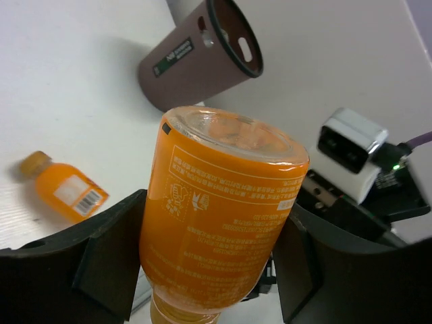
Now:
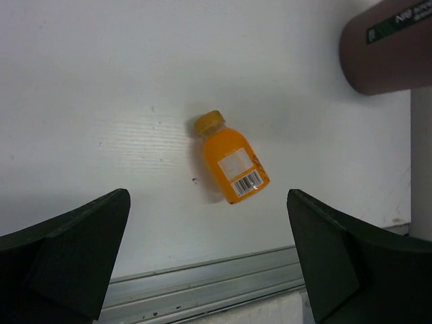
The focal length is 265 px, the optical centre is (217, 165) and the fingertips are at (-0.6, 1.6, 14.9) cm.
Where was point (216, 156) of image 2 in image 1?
[50, 189]
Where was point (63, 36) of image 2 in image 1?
out of view
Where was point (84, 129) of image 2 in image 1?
out of view
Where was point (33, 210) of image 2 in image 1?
out of view
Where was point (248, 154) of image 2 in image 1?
[81, 179]
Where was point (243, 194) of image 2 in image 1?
[86, 212]
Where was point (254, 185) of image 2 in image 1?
[95, 202]
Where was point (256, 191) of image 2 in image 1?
[99, 206]
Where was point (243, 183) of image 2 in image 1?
[84, 203]
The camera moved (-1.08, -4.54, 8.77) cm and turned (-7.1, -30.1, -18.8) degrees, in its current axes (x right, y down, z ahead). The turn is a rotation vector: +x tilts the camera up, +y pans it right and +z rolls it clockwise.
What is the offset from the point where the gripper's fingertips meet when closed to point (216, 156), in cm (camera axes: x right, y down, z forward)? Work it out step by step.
Same point in image 1: (50, 189)
Lens distortion: small
With the camera's turn undone = (50, 189) rotated by (7.1, 30.1, 18.8) degrees = (211, 129)
Parallax in y = 129 - 156 = -27 px
Pixels from centre = 129 - 165 = -36 px
Depth = (focal length × move down - pixels from centre × move ahead) / parallax = (265 × (-4.54) - (-36) × 8.77) / (-27) = (-1203.1 - (-315.72)) / (-27) = -887.38 / (-27) = 32.9 cm
Right of the camera = (x - centre x) × depth / focal length = (216 - 217) × 32.9 / 265 = -0.1 cm
Down from the camera = (y - centre y) × depth / focal length = (156 - 165) × 32.9 / 265 = -1.1 cm
From the fingertips = (right, down, depth) - fingertips = (-0.1, -1.1, 32.9) - (-0.6, 1.6, 14.9) = (0.5, -2.7, 18.0) cm
Would closing now pinch that exact spot? no
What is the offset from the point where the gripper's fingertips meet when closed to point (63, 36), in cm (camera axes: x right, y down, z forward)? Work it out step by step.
Same point in image 1: out of view, so can't triangulate
Estimated depth ≈ 28.6 cm
Right of the camera ≈ -17.0 cm
Down from the camera ≈ -14.2 cm
From the fingertips = (right, down, depth) - fingertips = (-17.0, -14.2, 28.6) - (-0.6, 1.6, 14.9) = (-16.4, -15.8, 13.7) cm
Would closing now pinch that exact spot? no
